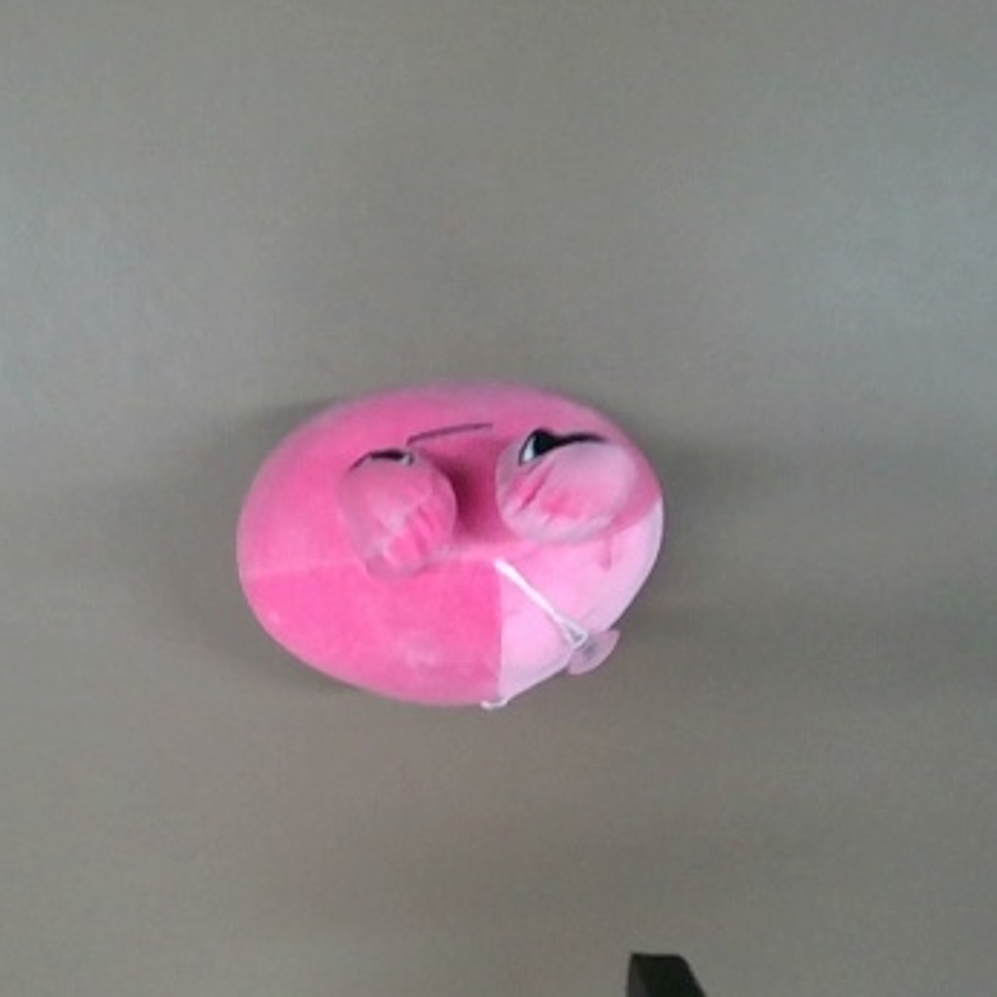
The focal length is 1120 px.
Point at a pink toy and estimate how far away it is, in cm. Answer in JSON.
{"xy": [445, 540], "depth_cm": 40.6}
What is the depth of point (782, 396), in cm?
57.4
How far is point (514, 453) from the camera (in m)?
0.415
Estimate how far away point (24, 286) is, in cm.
55.5
